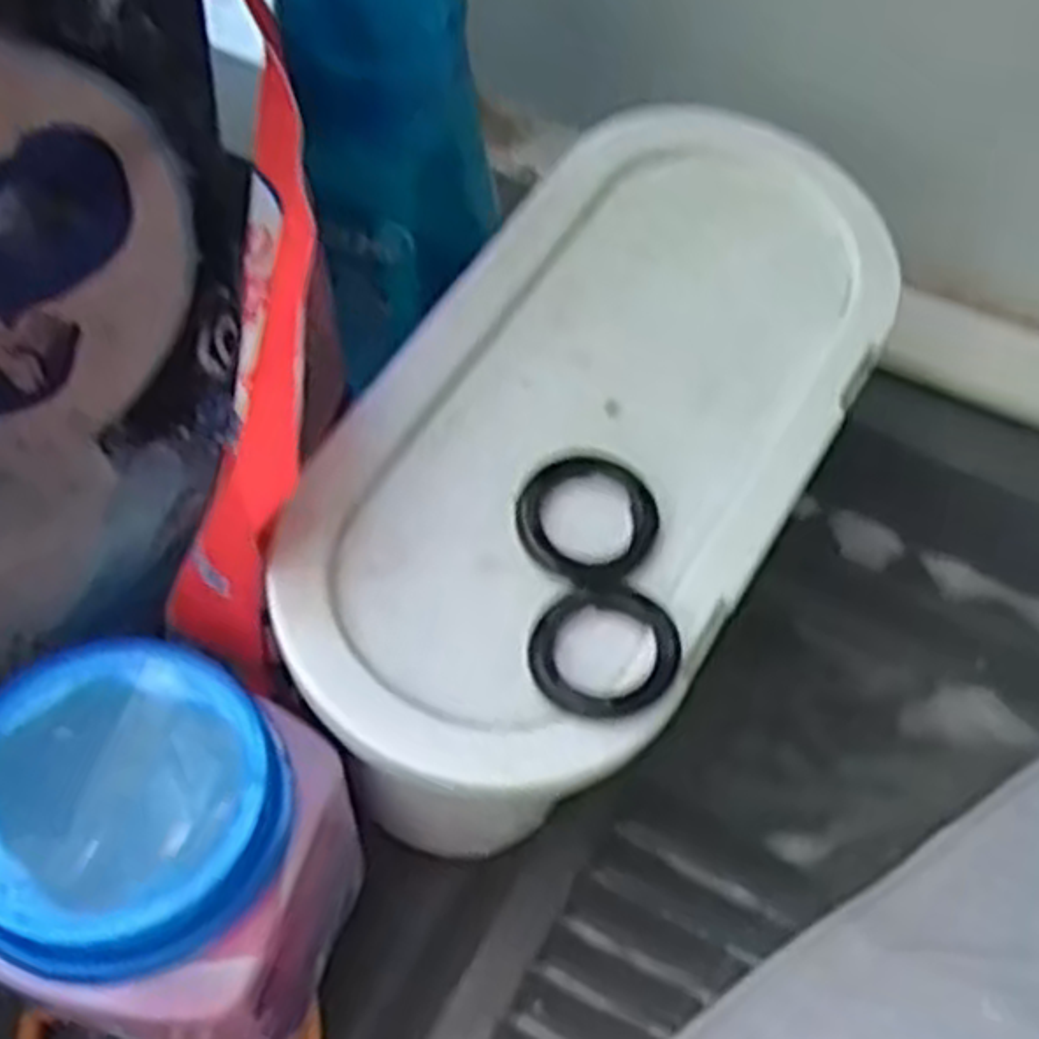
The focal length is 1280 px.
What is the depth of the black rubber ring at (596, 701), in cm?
29.4
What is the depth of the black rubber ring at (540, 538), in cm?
31.1
